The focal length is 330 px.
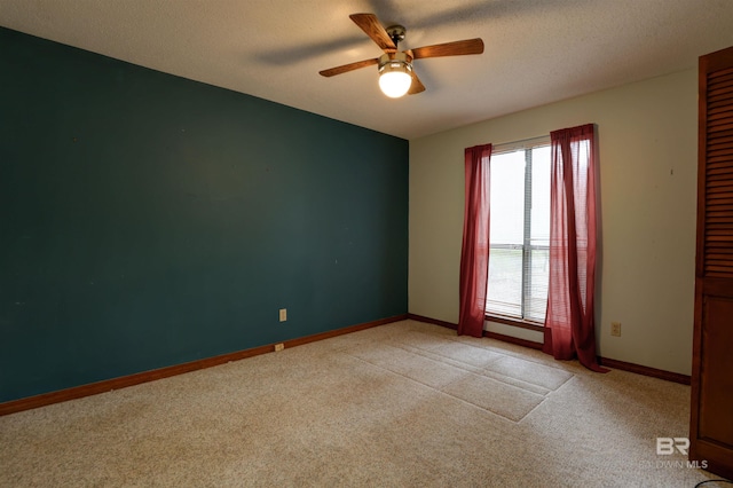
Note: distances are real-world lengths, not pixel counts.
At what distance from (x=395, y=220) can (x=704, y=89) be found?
3.25 meters

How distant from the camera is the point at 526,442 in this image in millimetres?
1903

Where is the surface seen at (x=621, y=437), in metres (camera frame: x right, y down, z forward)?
(1.50, 1.13, 1.96)

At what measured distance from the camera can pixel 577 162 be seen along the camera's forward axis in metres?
3.13

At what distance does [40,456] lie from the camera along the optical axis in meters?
1.77

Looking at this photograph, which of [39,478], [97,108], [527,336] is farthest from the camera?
[527,336]

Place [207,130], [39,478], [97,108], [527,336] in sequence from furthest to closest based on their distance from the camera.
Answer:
[527,336] > [207,130] > [97,108] > [39,478]

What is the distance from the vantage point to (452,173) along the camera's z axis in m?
4.20

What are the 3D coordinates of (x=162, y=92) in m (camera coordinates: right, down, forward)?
(-1.70, -1.26, 2.77)

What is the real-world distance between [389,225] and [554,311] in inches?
86.4

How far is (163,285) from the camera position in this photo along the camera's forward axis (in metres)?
2.79

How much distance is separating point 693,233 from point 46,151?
190 inches

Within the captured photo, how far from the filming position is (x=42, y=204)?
7.58ft

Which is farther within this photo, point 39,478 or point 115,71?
point 115,71

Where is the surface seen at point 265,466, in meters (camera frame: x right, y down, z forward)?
(-0.52, 1.13, 1.70)

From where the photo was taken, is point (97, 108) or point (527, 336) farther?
point (527, 336)

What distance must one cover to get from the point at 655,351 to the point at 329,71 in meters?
3.40

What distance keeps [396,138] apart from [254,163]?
2.11 meters

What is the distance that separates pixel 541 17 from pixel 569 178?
1578mm

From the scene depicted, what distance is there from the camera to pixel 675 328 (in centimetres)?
270

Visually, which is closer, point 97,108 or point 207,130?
point 97,108

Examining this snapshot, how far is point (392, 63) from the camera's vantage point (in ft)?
6.87

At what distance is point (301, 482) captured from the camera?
1586mm
